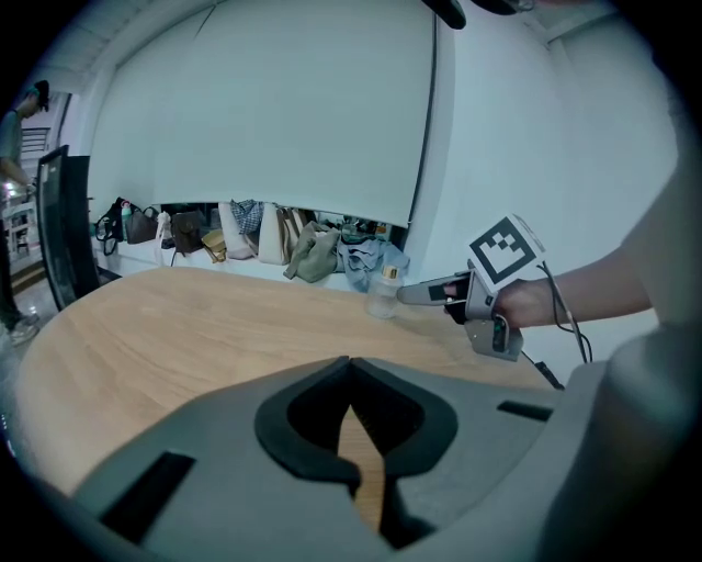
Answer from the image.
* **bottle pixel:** column 383, row 294
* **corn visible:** No
